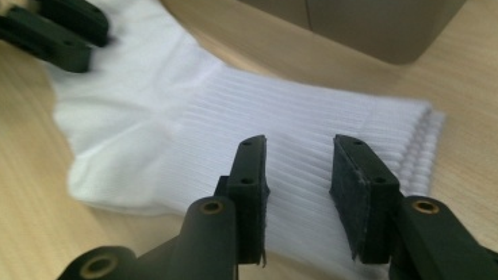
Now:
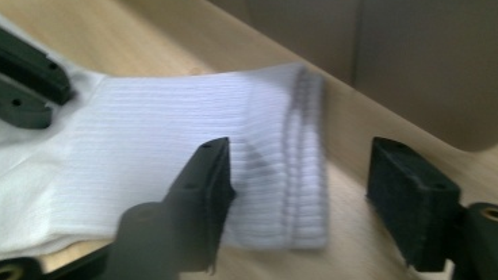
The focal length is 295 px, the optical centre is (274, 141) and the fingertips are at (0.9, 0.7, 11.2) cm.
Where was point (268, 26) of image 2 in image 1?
out of view
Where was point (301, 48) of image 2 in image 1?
[272, 6]
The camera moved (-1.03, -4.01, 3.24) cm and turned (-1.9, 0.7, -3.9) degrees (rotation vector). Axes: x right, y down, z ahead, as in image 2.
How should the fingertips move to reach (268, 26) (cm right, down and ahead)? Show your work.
Same point in image 1: out of view, so can't triangulate
Depth by eye ≈ 13.6 cm
Right of the camera = (x − centre x) × depth ÷ focal length = (268 − 274) × 13.6 ÷ 295 = -0.3 cm
Down from the camera = (y − centre y) × depth ÷ focal length = (26 − 141) × 13.6 ÷ 295 = -5.3 cm
From the fingertips = (right, down, depth) − fingertips = (-0.3, -5.3, 13.6) − (0.9, 0.7, 11.2) = (-1.2, -6.0, 2.4) cm
Would closing now pinch that exact spot? no
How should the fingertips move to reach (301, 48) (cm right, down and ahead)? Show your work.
Same point in image 1: (272, 6)
Lens distortion: small
With the camera's turn undone = (272, 6) rotated by (1.9, -0.7, 3.9) degrees = (278, -6)
Parallax in y = -6 − 48 = -54 px
Pixels from centre = -6 − 141 = -147 px
Depth = (focal length × move down − pixels from centre × move ahead) ÷ parallax = (295 × (-4.01) − (-147) × 3.24) ÷ (-54) = (-1182.95 − (-476.28)) ÷ (-54) = -706.67 ÷ (-54) = 13.1 cm
Right of the camera = (x − centre x) × depth ÷ focal length = (301 − 274) × 13.1 ÷ 295 = 1.2 cm
Down from the camera = (y − centre y) × depth ÷ focal length = (48 − 141) × 13.1 ÷ 295 = -4.1 cm
From the fingertips = (right, down, depth) − fingertips = (1.2, -4.1, 13.1) − (0.9, 0.7, 11.2) = (0.3, -4.8, 1.9) cm
Would closing now pinch that exact spot? no
